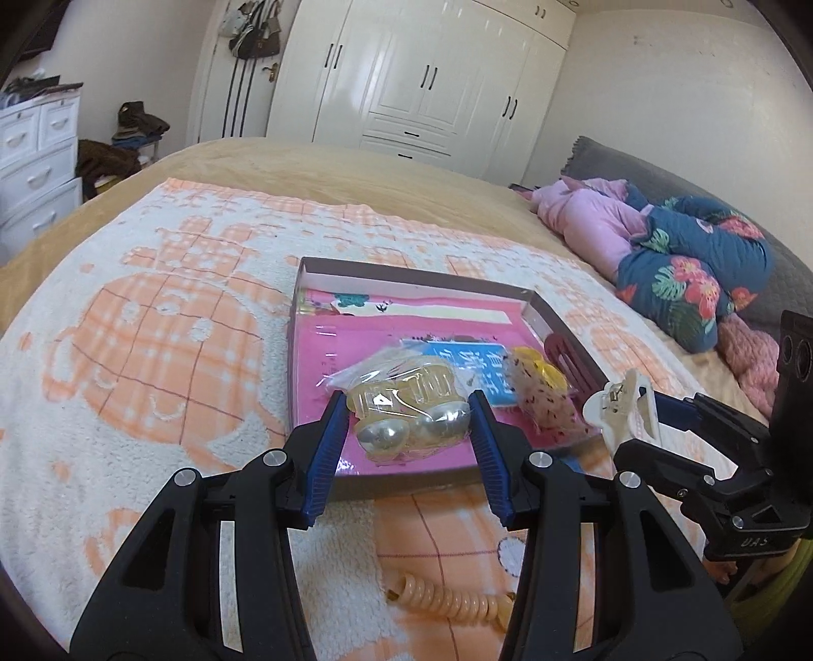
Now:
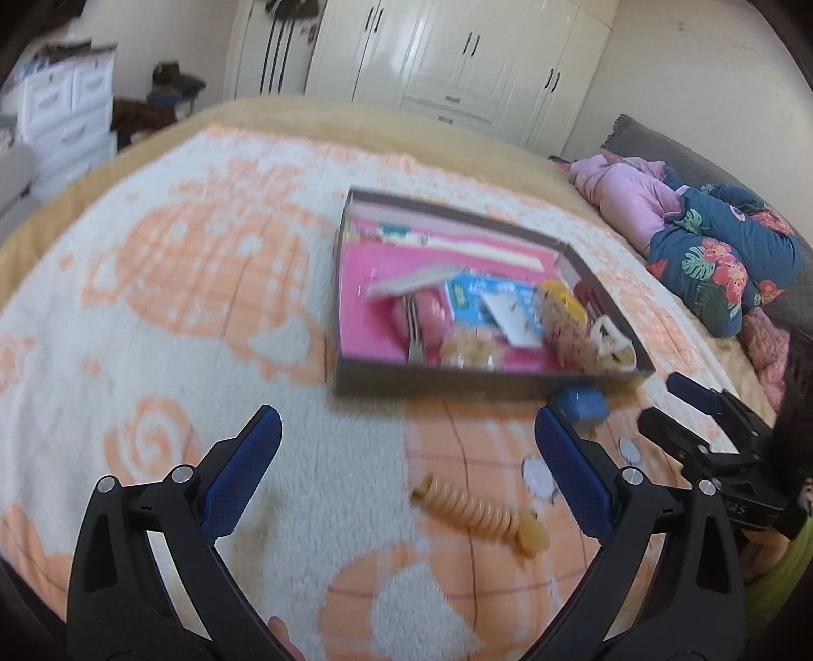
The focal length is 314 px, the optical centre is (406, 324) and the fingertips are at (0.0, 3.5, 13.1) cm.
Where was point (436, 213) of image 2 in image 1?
[395, 275]
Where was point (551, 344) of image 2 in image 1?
[524, 412]
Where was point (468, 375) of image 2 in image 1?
[433, 474]
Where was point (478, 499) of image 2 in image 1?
[455, 591]
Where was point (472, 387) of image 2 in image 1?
[440, 482]
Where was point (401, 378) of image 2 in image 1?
[365, 483]
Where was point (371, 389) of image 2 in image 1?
[336, 495]
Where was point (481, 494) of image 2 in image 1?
[457, 586]
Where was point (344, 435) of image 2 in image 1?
[313, 544]
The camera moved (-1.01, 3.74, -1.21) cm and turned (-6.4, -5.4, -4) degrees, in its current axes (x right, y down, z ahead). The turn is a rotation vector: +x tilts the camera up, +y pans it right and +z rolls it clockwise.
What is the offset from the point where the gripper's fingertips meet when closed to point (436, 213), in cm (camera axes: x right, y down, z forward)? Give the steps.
In image 1: (395, 275)
Lens distortion: too large to triangulate
Estimated depth: about 34.2 cm
Right of the camera: about 3.4 cm
Down from the camera: about -12.6 cm
Offset = (right, down, depth) - fingertips = (3.4, -12.6, 34.2) - (0.0, 3.5, 13.1) = (3.4, -16.1, 21.1) cm
Would closing now pinch that exact spot? no
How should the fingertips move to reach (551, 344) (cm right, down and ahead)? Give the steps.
In image 1: (524, 412)
Lens distortion: too large to triangulate
Estimated depth: about 25.4 cm
Right of the camera: about 12.7 cm
Down from the camera: about 1.8 cm
Offset = (right, down, depth) - fingertips = (12.7, 1.8, 25.4) - (0.0, 3.5, 13.1) = (12.7, -1.7, 12.3) cm
Would closing now pinch that exact spot? no
